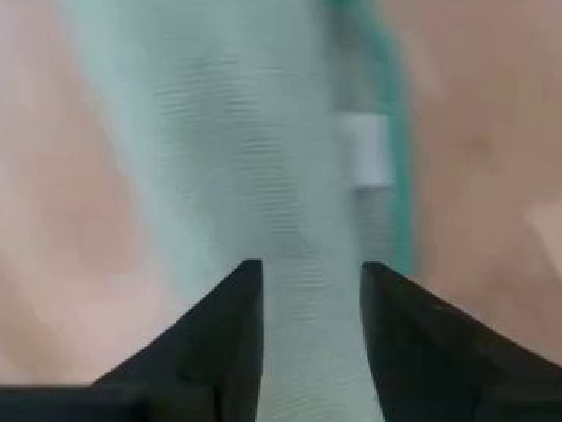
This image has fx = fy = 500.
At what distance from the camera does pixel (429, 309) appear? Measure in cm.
8.0 cm, roughly.

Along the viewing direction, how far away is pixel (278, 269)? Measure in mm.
Roughly 196 mm from the viewpoint.

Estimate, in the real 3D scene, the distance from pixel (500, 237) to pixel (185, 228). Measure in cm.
That's roughly 12.0 cm.

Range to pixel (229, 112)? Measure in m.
I'd estimate 0.182 m.

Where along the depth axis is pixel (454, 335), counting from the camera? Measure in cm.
The camera is 7.1 cm from pixel (454, 335).

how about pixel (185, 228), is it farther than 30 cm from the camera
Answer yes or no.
no

